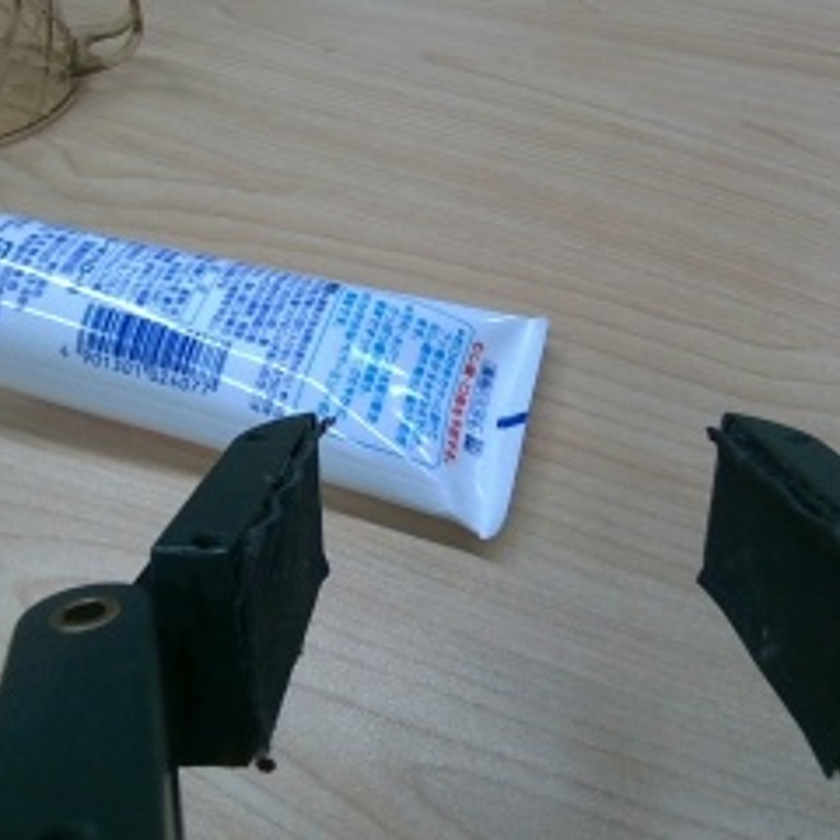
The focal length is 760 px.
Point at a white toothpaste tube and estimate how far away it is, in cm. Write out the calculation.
Pixel: (169, 341)
Opposite edges: (164, 432), (202, 254)
Apparent size = √((202 - 164)² + (432 - 254)²) = 182 px
Physical size ≈ 4.1 cm
Distance = focal length · physical size / apparent size = 760 · 4.1 / 182 = 17.1 cm
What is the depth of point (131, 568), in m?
0.16
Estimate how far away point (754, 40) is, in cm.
28.4
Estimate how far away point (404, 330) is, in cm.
17.2
